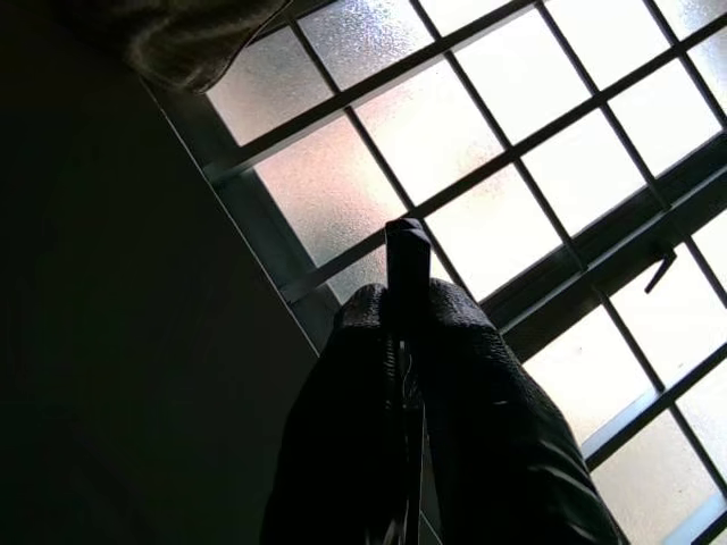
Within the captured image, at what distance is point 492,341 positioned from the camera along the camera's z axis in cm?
7.2

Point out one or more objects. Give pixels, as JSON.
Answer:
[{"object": "bright window grid", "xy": [510, 151]}]

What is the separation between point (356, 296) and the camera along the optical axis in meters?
0.100
